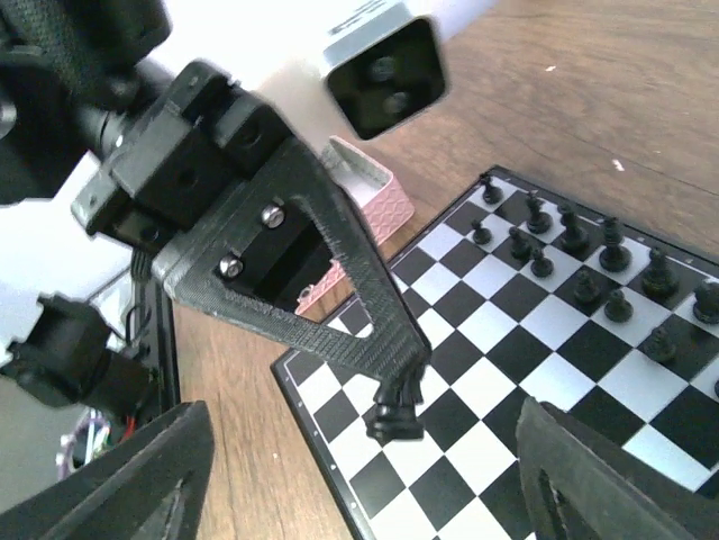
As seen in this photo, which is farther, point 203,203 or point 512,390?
point 512,390

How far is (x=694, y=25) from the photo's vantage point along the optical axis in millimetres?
415

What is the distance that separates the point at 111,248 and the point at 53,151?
57.1 centimetres

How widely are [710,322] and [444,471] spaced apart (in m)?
0.176

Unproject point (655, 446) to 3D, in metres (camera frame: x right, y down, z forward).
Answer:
(0.155, 0.092, 0.226)

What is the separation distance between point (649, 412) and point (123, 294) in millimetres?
675

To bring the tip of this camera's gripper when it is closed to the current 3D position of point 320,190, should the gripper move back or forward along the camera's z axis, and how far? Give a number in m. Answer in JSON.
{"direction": "forward", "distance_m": 0.039}

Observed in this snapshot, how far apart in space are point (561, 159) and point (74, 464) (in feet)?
1.920

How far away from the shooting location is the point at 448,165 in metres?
0.470

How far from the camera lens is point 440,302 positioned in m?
0.348

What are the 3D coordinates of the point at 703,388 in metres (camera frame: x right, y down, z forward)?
(0.184, 0.063, 0.230)

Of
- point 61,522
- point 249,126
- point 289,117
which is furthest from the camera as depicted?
point 289,117

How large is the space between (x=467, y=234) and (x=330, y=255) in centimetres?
23.1

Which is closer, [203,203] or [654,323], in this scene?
[203,203]

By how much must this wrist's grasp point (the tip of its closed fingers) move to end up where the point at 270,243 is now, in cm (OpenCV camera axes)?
(-3.0, -4.3, 4.8)

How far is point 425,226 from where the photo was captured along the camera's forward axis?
40.9 centimetres

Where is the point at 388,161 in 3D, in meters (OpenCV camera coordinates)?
(0.037, -0.132, 0.533)

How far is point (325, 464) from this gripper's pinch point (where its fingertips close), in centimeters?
24.4

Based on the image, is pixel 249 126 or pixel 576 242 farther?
pixel 576 242

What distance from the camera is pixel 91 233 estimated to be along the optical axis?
0.128 metres

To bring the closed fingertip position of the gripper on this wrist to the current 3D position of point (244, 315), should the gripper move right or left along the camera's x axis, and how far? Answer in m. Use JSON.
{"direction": "left", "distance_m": 0.035}

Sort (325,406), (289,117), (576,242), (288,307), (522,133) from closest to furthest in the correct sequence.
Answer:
(288,307)
(576,242)
(325,406)
(522,133)
(289,117)

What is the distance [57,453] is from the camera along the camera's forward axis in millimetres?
510

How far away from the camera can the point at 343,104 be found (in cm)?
15.5

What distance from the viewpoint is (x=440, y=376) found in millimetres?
310

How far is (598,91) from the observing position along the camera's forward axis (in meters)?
0.426

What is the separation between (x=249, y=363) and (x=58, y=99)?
29.9 centimetres
